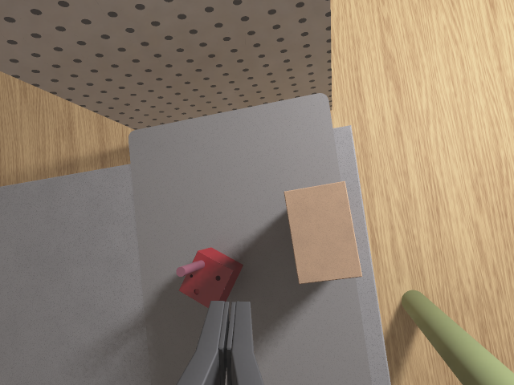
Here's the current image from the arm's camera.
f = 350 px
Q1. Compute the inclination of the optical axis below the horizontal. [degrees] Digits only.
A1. 77

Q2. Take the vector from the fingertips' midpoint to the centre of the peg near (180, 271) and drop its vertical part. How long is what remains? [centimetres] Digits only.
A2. 15

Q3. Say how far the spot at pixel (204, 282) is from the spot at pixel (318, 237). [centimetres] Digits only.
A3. 22

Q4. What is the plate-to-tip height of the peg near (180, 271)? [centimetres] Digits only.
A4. 7

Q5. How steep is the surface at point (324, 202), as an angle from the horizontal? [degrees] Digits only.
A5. 0

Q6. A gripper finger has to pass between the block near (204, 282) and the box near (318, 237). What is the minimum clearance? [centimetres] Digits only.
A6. 11

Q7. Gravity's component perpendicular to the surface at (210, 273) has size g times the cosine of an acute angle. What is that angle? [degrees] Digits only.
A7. 0

